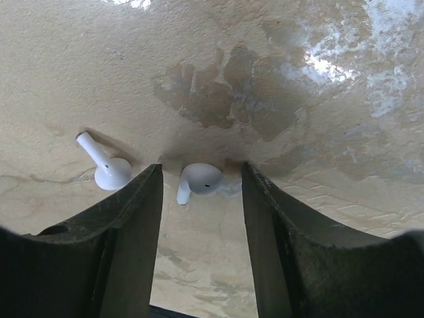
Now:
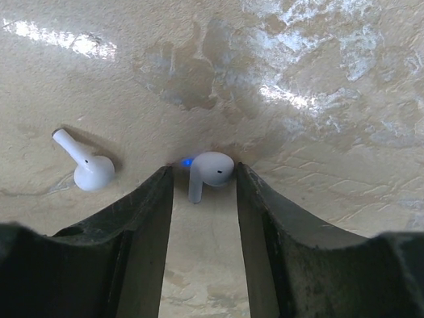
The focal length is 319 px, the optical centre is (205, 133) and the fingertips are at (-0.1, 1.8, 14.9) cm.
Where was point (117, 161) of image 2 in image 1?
[135, 164]
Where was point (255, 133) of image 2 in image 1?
[269, 154]
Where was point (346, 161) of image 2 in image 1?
[357, 189]
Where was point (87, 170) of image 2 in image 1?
[106, 173]
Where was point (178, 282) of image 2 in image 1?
[185, 267]
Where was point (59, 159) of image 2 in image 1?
[82, 156]
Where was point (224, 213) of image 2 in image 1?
[232, 218]
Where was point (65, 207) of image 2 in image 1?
[86, 195]
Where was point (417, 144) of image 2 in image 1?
out of view
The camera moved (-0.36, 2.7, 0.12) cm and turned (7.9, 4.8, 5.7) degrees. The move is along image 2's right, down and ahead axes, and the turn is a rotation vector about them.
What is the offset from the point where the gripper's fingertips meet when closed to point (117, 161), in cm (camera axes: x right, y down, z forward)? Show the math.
Match in image 1: (135, 164)
Lens distortion: small
Without the rotation = (135, 164) rotated by (-7.9, -4.8, -5.7) degrees = (110, 219)
Parallax in y = 219 - 161 = 58 px
Pixels from centre = 219 - 133 = 86 px
Depth = (focal length · move down - pixels from centre · move ahead) / parallax = (319 · 2.7 - 86 · 0.12) / 58 = (861.3 - 10.32) / 58 = 850.98 / 58 = 14.7 cm
Right of the camera = (x - centre x) · depth / focal length = (117 - 205) · 14.7 / 319 = -4.1 cm
Down from the camera = (y - centre y) · depth / focal length = (161 - 133) · 14.7 / 319 = 1.3 cm
Offset = (right, down, depth) - fingertips = (-4.1, 1.3, 14.7) - (-0.1, 1.8, 14.9) = (-4.0, -0.5, -0.2) cm
Between the fingers? maybe
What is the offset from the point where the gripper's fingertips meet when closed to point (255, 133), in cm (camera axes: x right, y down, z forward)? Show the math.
Match in image 1: (269, 154)
Lens distortion: small
Without the rotation = (269, 154) rotated by (-7.9, -4.8, -5.7) degrees = (246, 193)
Parallax in y = 193 - 133 = 60 px
Pixels from centre = 193 - 133 = 60 px
Depth = (focal length · move down - pixels from centre · move ahead) / parallax = (319 · 2.7 - 60 · 0.12) / 60 = (861.3 - 7.2) / 60 = 854.1 / 60 = 14.2 cm
Right of the camera = (x - centre x) · depth / focal length = (255 - 205) · 14.2 / 319 = 2.2 cm
Down from the camera = (y - centre y) · depth / focal length = (133 - 133) · 14.2 / 319 = 0.0 cm
Offset = (right, down, depth) - fingertips = (2.2, 0.0, 14.2) - (-0.1, 1.8, 14.9) = (2.3, -1.8, -0.7) cm
Between the fingers? maybe
